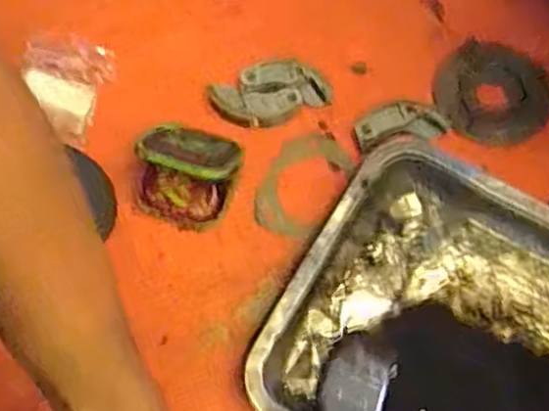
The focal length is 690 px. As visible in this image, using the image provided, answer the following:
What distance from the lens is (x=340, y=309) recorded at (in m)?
0.56

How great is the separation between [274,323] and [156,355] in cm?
10.7

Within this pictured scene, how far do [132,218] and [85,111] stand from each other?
0.12 m

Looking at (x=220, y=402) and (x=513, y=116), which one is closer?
(x=220, y=402)

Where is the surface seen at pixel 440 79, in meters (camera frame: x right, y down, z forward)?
(0.160, -0.121, 0.661)

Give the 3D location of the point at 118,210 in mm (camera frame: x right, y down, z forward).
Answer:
(-134, 5, 592)

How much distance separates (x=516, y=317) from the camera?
55.8cm

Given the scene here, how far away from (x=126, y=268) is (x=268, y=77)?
0.21 metres

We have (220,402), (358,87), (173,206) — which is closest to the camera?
(220,402)

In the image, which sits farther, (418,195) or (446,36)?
(446,36)

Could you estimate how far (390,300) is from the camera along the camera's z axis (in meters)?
0.56

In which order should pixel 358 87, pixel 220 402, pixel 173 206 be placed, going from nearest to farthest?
pixel 220 402 < pixel 173 206 < pixel 358 87

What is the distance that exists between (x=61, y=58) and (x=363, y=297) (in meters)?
0.35

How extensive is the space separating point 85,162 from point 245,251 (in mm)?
157

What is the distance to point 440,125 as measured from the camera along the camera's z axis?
0.61 metres

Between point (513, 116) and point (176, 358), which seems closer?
point (176, 358)

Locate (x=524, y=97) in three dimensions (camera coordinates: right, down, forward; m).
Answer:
(0.231, -0.100, 0.635)

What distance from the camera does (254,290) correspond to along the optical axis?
22.70 inches

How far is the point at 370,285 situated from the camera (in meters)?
0.57

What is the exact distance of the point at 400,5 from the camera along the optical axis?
68.0 centimetres

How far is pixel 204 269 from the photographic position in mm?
585

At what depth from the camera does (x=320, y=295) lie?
1.839ft

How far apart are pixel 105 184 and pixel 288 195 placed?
15.8cm
